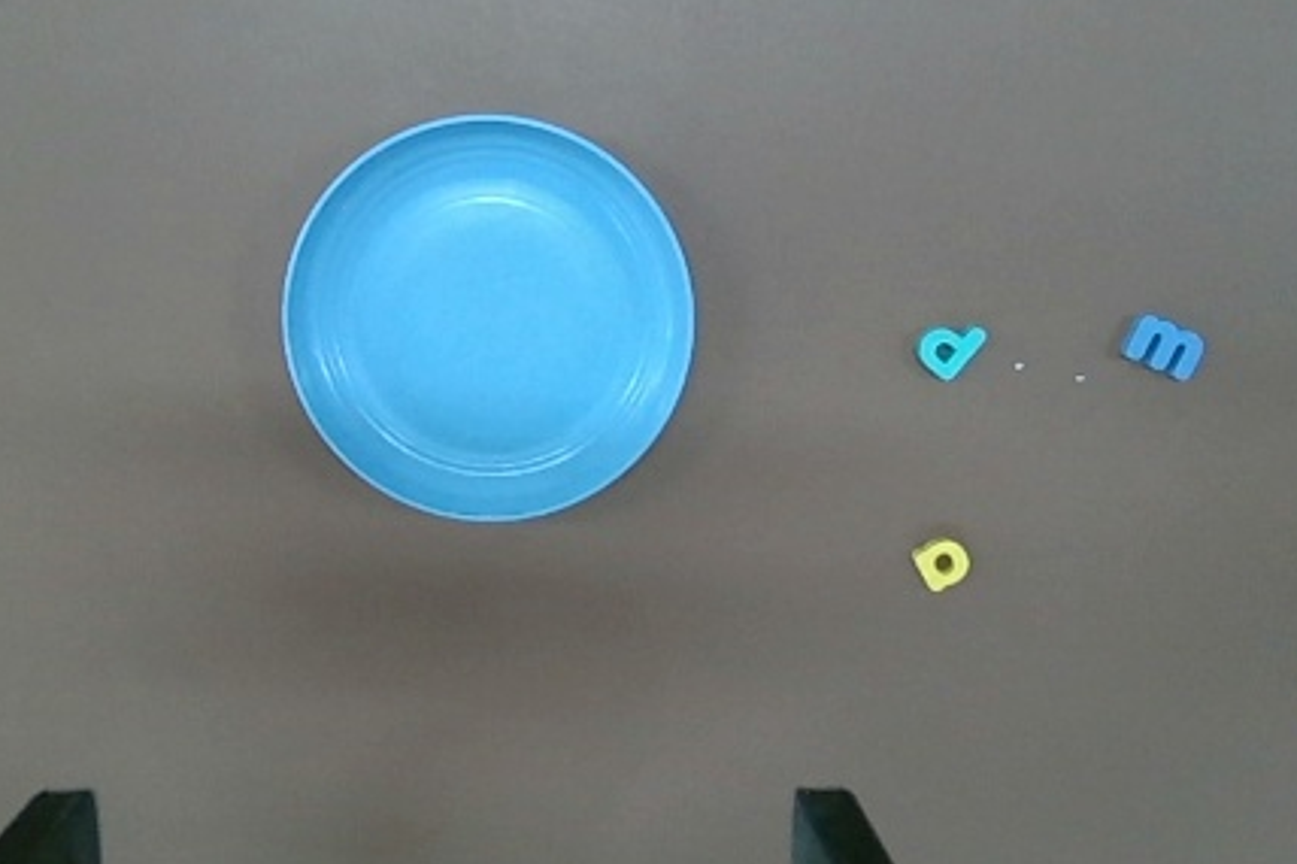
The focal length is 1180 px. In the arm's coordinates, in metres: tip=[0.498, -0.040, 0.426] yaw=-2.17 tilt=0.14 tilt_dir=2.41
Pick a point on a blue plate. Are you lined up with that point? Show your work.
Blue plate: pixel (492, 319)
Spot straight below the gripper: (518, 304)
Error right in the picture ≈ -0.014 m
Error up in the picture ≈ -0.007 m
Picture right, in the arm's axes = (cos(yaw), sin(yaw)) = (cos(-2.17), sin(-2.17)) = (-0.564, -0.826)
Picture up, in the arm's axes = (-sin(yaw), cos(yaw)) = (0.826, -0.564)
Move = error right × picture right + error up × picture up = -0.014 × (-0.564, -0.826) + (-0.007) × (0.826, -0.564) = (0.002, 0.016) m
New position = tip + move = (0.498, -0.040) + (0.002, 0.016) = (0.500, -0.024) m
Length of the move = √(0.002² + 0.016²) = 0.016 m
Lined up (within 0.02 m)? 0.016 < 0.02, so yes
